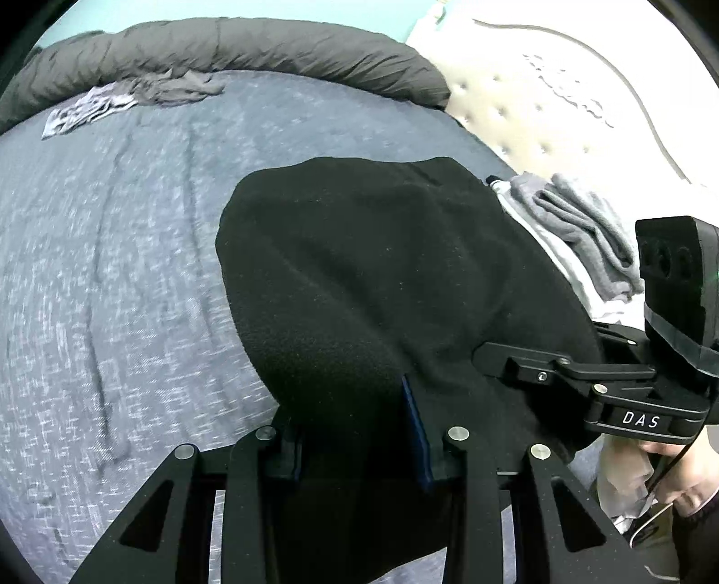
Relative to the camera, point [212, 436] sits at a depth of 17.1 cm.
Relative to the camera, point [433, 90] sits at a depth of 79.4 cm.
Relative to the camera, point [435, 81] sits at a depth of 77.6 cm.
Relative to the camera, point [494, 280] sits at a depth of 14.3 cm.
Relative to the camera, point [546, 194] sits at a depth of 42.5 cm.
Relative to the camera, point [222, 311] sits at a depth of 22.8 cm.
